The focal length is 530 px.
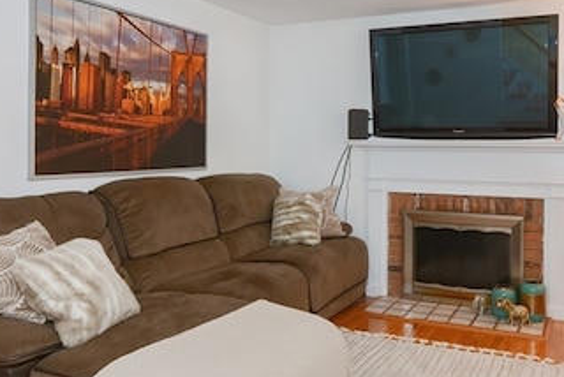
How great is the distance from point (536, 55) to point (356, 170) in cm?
173

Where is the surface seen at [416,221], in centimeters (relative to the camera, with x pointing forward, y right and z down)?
(429, 112, 26)

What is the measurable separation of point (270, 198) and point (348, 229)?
0.68 m

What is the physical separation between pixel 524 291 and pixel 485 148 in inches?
42.6

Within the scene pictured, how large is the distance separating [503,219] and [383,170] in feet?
3.40

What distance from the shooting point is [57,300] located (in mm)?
2185

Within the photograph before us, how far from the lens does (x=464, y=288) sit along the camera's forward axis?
4116 mm

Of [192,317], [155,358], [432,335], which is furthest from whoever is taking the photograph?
[432,335]

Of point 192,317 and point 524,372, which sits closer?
point 192,317

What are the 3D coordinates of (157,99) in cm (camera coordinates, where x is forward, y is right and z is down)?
(373, -82, -62)

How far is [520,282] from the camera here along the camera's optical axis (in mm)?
3823

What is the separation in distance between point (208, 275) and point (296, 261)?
599 millimetres

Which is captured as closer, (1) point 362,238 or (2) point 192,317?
(2) point 192,317

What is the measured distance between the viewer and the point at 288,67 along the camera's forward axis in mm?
4827

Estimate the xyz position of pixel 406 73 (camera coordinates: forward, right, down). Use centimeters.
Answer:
(404, 99, -91)

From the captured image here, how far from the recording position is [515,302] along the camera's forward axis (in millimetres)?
3752

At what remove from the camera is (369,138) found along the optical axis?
4388 mm

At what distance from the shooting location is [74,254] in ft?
7.88

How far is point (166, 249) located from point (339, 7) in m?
2.27

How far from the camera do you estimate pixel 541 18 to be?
338cm

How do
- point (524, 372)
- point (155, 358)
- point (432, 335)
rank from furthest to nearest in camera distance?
point (432, 335) → point (524, 372) → point (155, 358)

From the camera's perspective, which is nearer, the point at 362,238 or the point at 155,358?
the point at 155,358

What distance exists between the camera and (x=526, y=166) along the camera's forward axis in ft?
12.4
